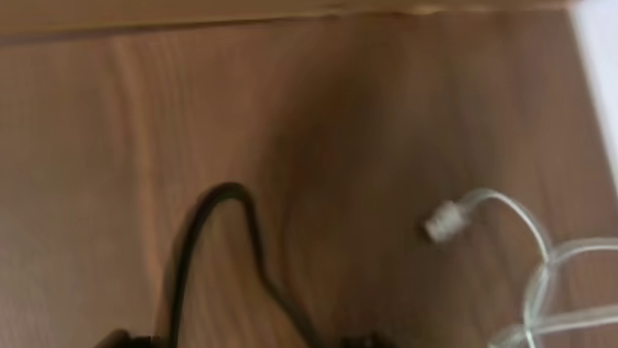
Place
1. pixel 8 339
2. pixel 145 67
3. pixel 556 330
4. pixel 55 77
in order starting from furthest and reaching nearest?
pixel 556 330
pixel 145 67
pixel 55 77
pixel 8 339

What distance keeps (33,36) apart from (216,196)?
119 millimetres

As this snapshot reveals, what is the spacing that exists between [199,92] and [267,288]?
0.11 m

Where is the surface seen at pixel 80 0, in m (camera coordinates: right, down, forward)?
(-0.101, -0.077, 0.207)

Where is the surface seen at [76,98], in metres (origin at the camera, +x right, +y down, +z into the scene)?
(-0.115, -0.037, 0.229)

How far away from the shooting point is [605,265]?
1.263 feet

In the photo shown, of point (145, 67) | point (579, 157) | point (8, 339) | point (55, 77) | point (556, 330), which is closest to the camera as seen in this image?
point (8, 339)

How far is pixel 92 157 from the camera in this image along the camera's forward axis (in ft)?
0.75

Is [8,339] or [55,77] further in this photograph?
[55,77]

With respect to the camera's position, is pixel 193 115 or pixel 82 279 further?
pixel 193 115

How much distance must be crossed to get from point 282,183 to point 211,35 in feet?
0.30

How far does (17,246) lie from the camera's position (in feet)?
0.68

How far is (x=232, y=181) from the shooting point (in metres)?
0.26

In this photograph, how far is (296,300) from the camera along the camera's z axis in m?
0.27

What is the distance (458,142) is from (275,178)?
5.35 inches

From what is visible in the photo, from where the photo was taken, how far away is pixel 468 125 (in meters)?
0.34

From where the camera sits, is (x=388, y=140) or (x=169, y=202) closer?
(x=169, y=202)

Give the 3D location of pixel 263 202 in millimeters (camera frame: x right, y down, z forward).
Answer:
(-26, 16, 267)

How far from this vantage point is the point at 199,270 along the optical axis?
0.805 feet

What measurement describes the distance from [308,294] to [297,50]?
14.1 centimetres

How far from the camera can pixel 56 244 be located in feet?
0.71

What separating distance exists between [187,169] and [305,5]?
0.370 feet

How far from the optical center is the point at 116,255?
0.23 meters
